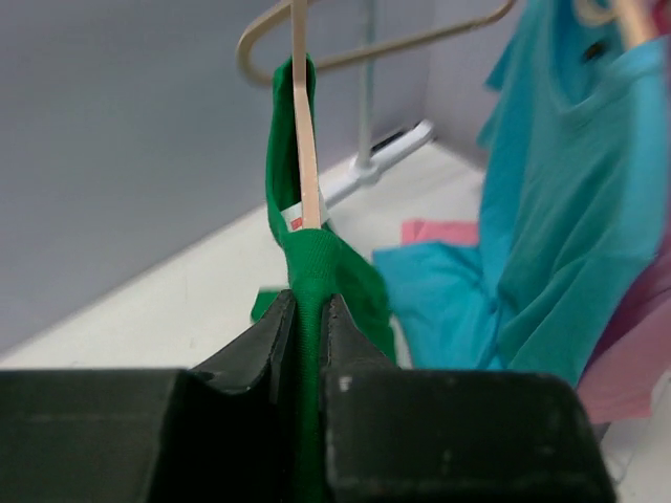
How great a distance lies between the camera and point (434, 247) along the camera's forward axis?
0.64 metres

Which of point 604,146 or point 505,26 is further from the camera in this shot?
point 505,26

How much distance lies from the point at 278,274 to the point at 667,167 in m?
0.50

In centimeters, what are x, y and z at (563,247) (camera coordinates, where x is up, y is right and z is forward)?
(0.7, 20.0, 34.7)

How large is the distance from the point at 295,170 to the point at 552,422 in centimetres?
18.2

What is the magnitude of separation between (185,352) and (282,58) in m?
0.46

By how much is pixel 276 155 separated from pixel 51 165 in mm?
429

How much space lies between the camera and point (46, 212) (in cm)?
52.6

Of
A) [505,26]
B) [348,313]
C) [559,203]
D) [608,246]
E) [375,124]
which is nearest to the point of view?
[348,313]

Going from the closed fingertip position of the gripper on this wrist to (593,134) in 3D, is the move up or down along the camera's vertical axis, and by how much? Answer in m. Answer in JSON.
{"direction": "up", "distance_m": 0.110}

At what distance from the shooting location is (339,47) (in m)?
0.67

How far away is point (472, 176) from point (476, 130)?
112 millimetres

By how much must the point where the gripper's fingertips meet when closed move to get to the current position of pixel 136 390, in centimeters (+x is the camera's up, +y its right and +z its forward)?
(0.5, -1.1, -11.5)

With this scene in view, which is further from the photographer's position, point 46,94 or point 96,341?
point 96,341

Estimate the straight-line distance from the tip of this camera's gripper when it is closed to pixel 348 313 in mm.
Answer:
32

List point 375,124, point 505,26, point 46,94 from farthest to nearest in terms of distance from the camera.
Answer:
1. point 375,124
2. point 505,26
3. point 46,94

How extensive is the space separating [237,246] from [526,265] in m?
0.45

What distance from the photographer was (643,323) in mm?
299

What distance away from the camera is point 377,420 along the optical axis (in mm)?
32

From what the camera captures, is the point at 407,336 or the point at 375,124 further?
the point at 375,124

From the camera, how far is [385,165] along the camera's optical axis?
0.78m

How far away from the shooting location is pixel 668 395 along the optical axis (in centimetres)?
48.1

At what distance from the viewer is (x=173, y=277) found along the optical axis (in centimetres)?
66.7

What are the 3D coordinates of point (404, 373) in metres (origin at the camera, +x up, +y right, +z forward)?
(-0.010, 0.006, 0.035)

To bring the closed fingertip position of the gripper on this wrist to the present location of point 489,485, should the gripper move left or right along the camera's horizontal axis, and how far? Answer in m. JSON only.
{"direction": "right", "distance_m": 0.017}

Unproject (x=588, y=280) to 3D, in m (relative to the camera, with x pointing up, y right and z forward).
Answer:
(-0.018, 0.194, 0.303)

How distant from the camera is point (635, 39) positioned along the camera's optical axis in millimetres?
281
